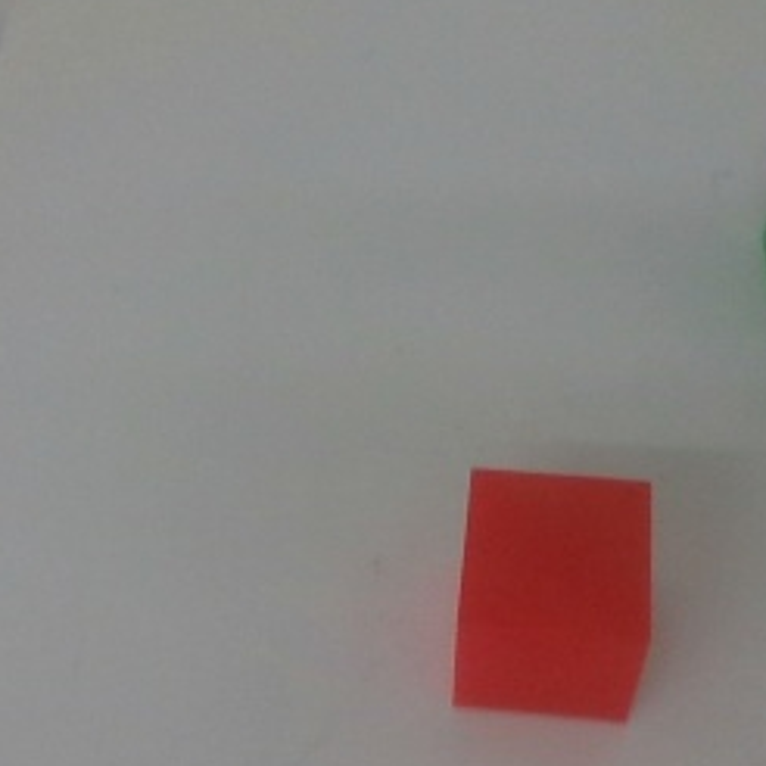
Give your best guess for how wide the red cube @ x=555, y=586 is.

1.9 inches

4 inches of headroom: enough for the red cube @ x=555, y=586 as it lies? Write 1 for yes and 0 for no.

1

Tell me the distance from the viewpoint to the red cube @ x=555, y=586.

14.0 inches

